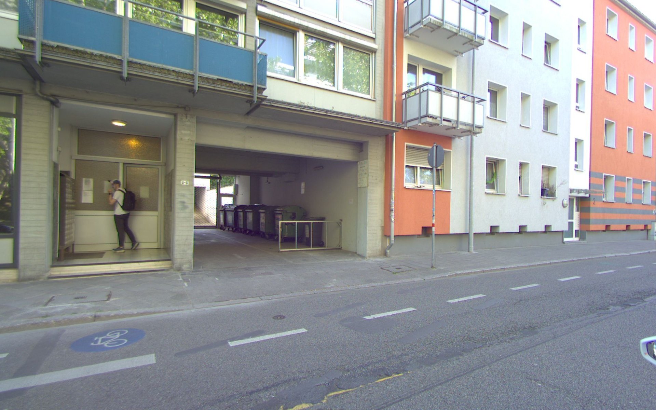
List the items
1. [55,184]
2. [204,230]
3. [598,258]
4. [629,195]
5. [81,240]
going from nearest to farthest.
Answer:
[55,184] < [81,240] < [598,258] < [204,230] < [629,195]

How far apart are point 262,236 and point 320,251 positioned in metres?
5.29

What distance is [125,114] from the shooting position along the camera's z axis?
7545 mm

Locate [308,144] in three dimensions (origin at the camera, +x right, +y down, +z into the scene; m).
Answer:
(-0.64, -1.74, 9.67)

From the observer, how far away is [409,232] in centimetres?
1096

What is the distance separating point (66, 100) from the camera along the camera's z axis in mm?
6609

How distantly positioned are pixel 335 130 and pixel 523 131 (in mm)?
9040

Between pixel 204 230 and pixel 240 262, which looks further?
pixel 204 230

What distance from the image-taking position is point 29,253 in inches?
243

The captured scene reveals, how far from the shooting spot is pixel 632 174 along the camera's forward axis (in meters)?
19.6

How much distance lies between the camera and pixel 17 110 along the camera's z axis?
6.09 metres

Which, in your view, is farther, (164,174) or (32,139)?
(164,174)

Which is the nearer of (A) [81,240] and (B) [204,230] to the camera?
(A) [81,240]

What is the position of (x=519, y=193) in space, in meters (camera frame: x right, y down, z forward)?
(7.73, -0.54, 13.78)

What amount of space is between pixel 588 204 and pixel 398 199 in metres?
12.5

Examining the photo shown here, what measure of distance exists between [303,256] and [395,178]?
12.0 feet

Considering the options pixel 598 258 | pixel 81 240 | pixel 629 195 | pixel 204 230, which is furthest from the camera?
pixel 629 195

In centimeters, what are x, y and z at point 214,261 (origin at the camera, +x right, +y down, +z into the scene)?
(-287, 128, 830)

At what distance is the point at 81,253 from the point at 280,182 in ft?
30.0

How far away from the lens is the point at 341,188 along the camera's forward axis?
1154cm

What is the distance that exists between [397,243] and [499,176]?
575 cm

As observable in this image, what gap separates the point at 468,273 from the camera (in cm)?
832

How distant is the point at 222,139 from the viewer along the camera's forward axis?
8432 mm
